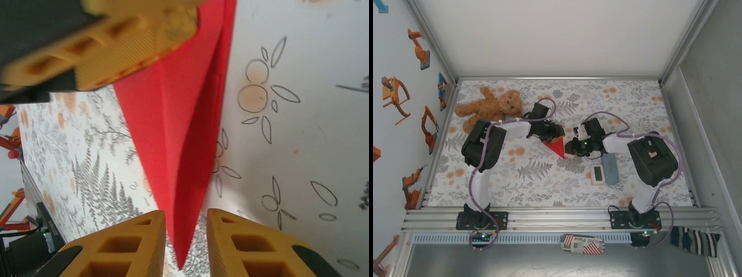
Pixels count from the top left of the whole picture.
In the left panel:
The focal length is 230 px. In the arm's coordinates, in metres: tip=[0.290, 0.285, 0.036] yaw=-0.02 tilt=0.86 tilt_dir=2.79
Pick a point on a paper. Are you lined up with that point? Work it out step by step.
Paper: at (179, 145)
Spot straight below the gripper: (221, 202)
Gap right in the picture ≈ -0.023 m
Gap up in the picture ≈ 0.026 m
Picture right, in the arm's axes = (cos(yaw), sin(yaw)) = (cos(-0.02), sin(-0.02)) = (1.000, -0.020)
Picture up, in the arm's axes = (-sin(yaw), cos(yaw)) = (0.020, 1.000)
Move = gap right · picture right + gap up · picture up = -0.023 · (1.000, -0.020) + 0.026 · (0.020, 1.000) = (-0.022, 0.026) m
Goal = tip + move = (0.290, 0.285) + (-0.022, 0.026) = (0.268, 0.311) m
Length of the move = √((-0.022)² + 0.026²) = 0.034 m
Lined up (within 0.02 m)? 0.034 ≥ 0.02, so no
